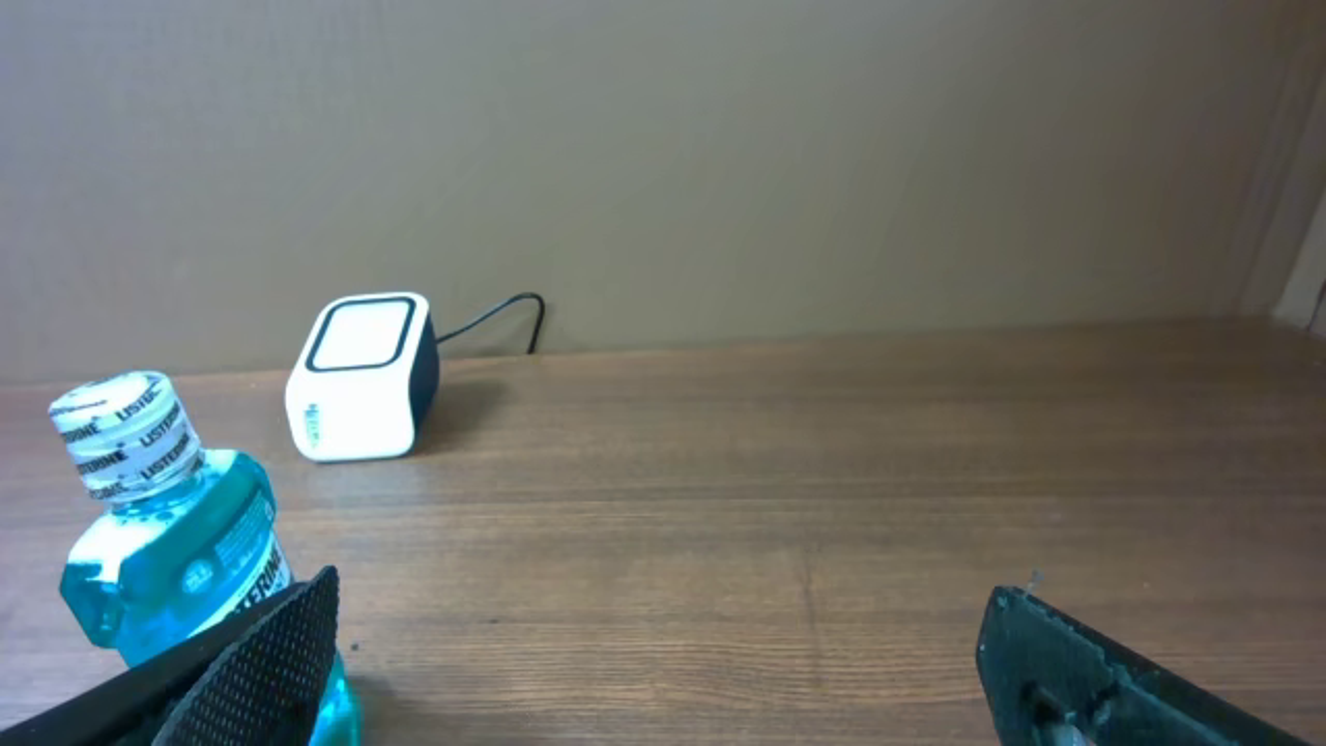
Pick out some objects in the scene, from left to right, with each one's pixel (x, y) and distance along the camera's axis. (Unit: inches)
1. blue mouthwash bottle: [183, 541]; 7.8 in
2. white cube device: [361, 386]; 18.5 in

